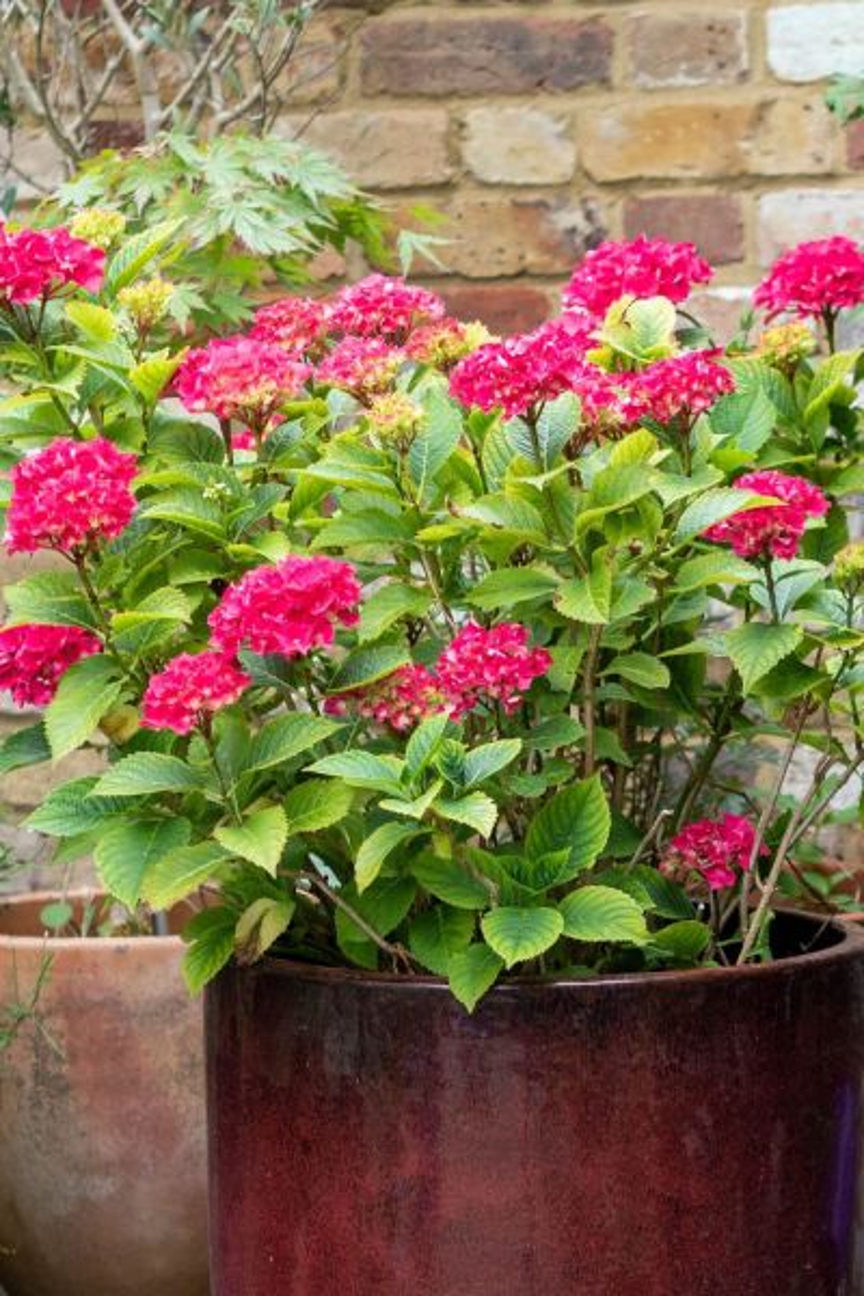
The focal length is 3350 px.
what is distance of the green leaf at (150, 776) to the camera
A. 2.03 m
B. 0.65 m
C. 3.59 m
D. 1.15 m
A. 2.03 m
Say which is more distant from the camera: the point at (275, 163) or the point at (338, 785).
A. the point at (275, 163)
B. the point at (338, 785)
A. the point at (275, 163)
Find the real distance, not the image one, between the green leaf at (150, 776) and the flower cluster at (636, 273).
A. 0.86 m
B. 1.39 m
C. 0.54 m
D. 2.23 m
C. 0.54 m
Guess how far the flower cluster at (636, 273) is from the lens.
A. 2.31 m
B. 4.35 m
A. 2.31 m
